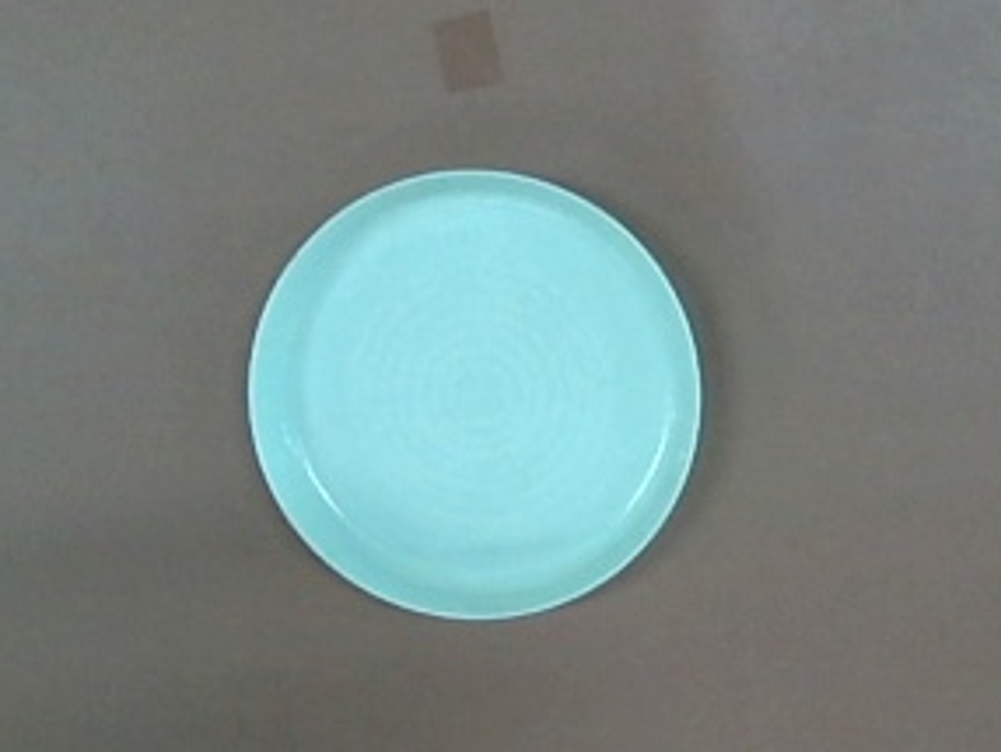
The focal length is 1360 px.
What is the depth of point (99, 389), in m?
0.568
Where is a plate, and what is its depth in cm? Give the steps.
Position in the image: (474, 351)
Edges: (250, 395), (698, 395)
Size in pixels = 698 - 250 = 448 px
Real size ~ 18.4 cm
Depth = focal length * real size / size in pixels = 1360 * 18.4 / 448 = 55.9 cm
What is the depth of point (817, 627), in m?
0.578
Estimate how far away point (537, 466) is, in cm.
56.8
